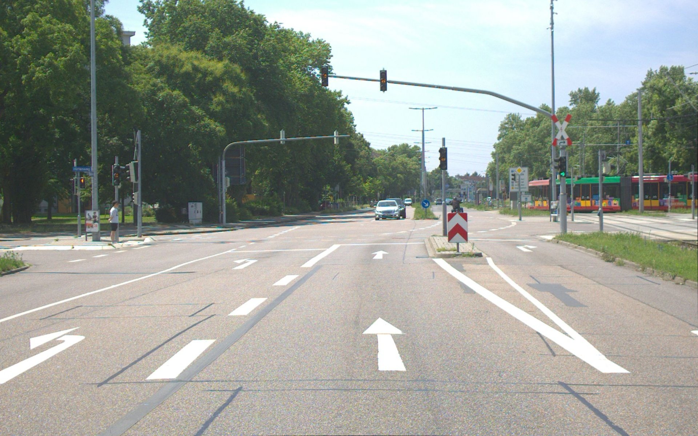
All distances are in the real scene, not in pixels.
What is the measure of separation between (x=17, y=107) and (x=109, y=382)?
69100 mm

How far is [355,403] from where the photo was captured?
30.8ft

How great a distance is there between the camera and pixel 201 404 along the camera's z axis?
30.9 ft

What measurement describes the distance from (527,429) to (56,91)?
232 feet

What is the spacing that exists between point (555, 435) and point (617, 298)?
11994 millimetres

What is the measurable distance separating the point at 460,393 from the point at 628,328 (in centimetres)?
590

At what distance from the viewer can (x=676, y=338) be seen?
559 inches

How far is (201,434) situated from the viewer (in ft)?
26.8

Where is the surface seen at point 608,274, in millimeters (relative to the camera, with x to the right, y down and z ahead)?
(5498, 1266, 26207)

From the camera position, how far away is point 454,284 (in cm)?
2243

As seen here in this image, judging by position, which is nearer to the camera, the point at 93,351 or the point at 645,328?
the point at 93,351

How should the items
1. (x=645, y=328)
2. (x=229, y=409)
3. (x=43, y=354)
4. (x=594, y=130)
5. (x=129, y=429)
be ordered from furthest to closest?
(x=594, y=130)
(x=645, y=328)
(x=43, y=354)
(x=229, y=409)
(x=129, y=429)

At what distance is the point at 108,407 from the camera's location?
9.45 m

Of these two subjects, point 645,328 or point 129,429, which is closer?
point 129,429

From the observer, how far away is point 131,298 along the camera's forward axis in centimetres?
2051

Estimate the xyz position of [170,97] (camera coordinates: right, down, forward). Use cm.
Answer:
(-1105, -721, 7803)

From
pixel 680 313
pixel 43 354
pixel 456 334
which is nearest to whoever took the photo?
pixel 43 354

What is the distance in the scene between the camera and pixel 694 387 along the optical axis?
10465 millimetres

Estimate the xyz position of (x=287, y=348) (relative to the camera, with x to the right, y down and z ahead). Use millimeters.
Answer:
(-617, 1397, 13001)

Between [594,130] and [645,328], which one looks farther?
[594,130]

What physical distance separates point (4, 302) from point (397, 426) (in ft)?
44.3

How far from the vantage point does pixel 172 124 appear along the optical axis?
78436 mm

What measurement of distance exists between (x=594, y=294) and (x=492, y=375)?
396 inches
